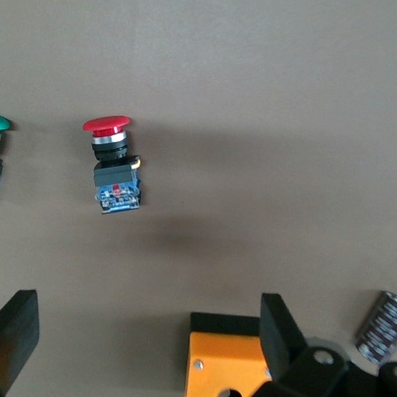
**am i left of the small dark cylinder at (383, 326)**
Yep.

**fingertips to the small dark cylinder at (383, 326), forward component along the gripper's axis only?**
Approx. 169mm.

